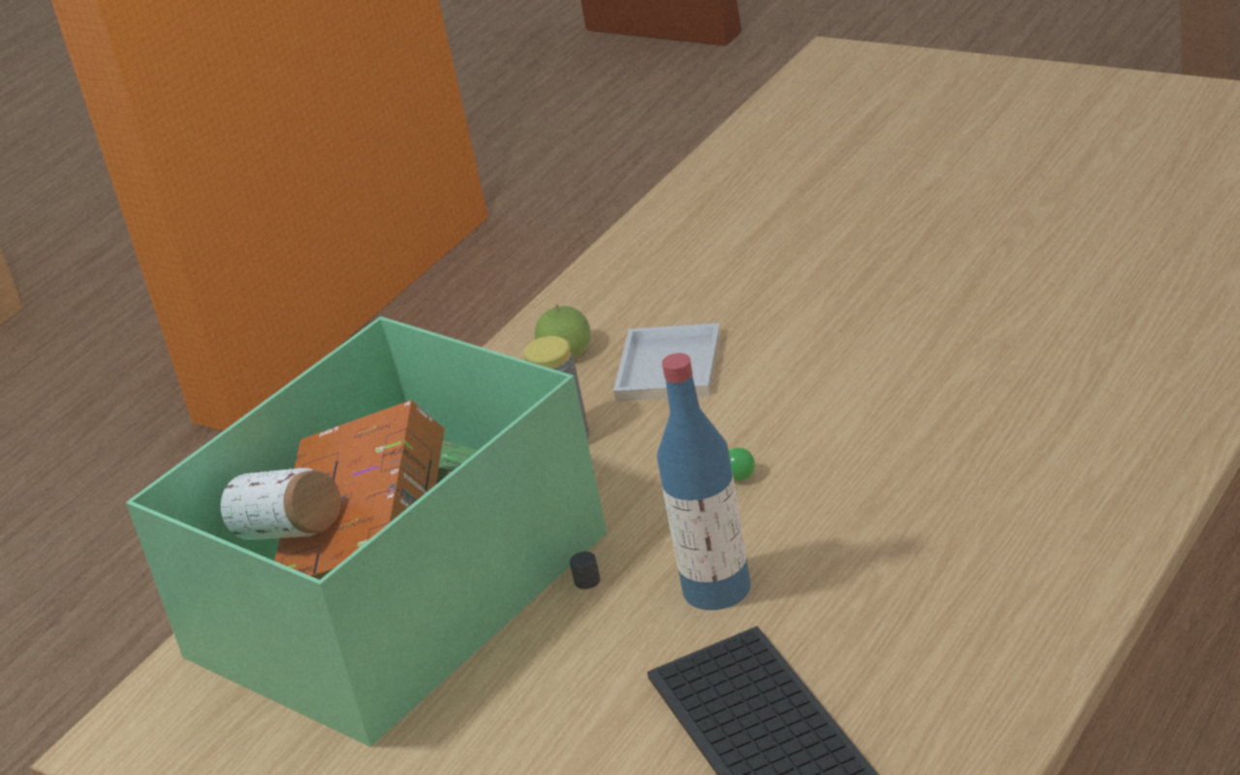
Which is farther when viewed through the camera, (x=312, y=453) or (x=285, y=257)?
(x=285, y=257)

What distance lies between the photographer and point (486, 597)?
7.588 ft

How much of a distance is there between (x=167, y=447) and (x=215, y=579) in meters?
1.762

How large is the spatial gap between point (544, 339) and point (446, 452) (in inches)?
8.21

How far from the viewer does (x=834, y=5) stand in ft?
16.705

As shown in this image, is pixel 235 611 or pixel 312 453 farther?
pixel 312 453

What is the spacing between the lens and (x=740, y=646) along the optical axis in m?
2.231

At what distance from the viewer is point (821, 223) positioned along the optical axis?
2.971 meters

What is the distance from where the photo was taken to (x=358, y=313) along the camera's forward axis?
417.8 centimetres

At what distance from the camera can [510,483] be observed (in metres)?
2.297

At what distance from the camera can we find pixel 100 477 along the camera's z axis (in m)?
3.903

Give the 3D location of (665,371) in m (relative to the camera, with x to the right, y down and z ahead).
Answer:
(0.046, -0.016, 2.177)

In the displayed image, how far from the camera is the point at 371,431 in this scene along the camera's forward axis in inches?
92.64

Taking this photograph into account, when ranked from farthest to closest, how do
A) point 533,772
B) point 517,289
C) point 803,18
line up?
point 803,18 > point 517,289 > point 533,772

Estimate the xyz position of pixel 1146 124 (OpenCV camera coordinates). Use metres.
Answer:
(0.754, -0.377, 3.052)

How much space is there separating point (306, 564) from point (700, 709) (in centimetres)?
45.8

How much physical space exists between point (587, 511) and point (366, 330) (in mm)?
341
